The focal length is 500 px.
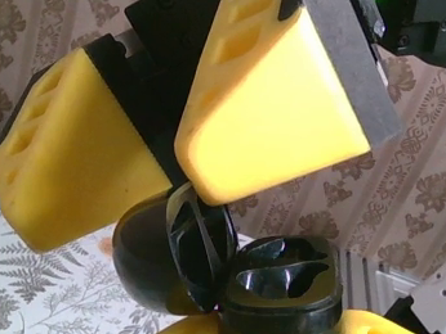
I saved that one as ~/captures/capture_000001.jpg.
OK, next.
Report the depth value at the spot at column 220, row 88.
9.6 centimeters
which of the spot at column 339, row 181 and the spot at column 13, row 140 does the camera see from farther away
The spot at column 339, row 181
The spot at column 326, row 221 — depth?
80.3 centimeters
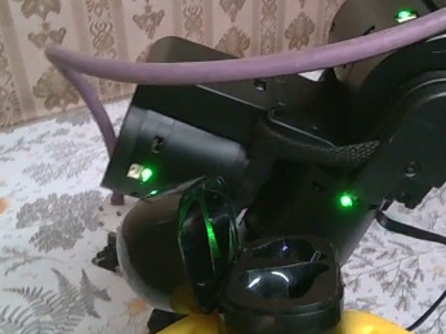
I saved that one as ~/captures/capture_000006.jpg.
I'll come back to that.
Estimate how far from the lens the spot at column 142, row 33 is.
74.5 centimeters
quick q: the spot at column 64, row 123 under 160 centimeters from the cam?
Yes
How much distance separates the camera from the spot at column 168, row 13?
74.7 centimeters
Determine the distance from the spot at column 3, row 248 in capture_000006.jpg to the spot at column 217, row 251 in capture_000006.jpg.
48.4 centimeters
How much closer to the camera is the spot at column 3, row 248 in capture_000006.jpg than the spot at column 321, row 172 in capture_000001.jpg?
25.7 centimeters
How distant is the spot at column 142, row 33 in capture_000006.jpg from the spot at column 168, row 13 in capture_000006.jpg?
4.9 centimeters
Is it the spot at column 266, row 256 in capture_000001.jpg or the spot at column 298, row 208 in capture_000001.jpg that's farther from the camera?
The spot at column 298, row 208 in capture_000001.jpg
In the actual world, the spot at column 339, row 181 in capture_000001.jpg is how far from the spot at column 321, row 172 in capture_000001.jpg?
3.2 centimeters
